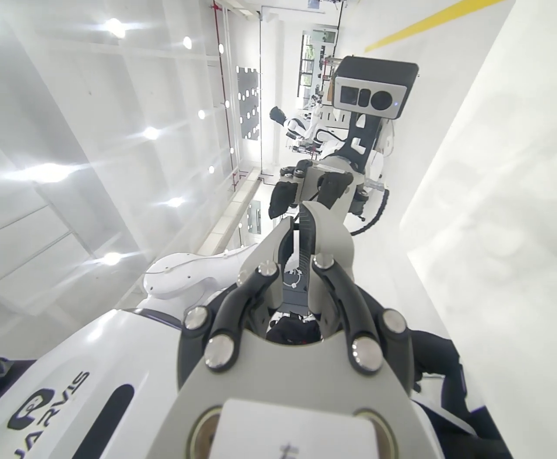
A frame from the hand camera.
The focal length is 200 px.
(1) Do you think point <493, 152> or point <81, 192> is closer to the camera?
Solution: Point <493, 152>.
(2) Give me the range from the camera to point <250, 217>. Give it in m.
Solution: 7.58 m.
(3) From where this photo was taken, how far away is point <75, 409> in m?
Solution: 0.22 m.
